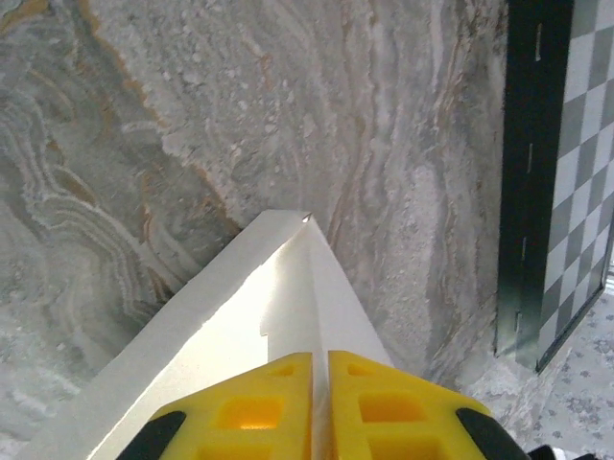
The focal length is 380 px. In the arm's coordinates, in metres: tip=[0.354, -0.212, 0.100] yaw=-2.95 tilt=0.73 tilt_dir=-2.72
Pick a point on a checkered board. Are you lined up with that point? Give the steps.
Checkered board: at (582, 205)
Spot straight below the gripper: (183, 271)
Gap right in the image ≈ 0.338 m
Gap up in the image ≈ -0.015 m, ignoring height (the point only appears above the landing spot because of the viewpoint)
Image right, in the arm's axes = (cos(yaw), sin(yaw)) = (cos(-2.95), sin(-2.95)) = (-0.982, -0.190)
Image up, in the arm's axes = (-sin(yaw), cos(yaw)) = (0.190, -0.982)
Move = gap right * image right + gap up * image up = 0.338 * (-0.982, -0.190) + (-0.015) * (0.190, -0.982) = (-0.335, -0.049) m
Target = tip + move = (0.354, -0.212) + (-0.335, -0.049) = (0.019, -0.261) m
Distance to move = sqrt((-0.335)^2 + (-0.049)^2) = 0.339 m
Lined up (within 0.02 m)? 0.339 >= 0.02, so no
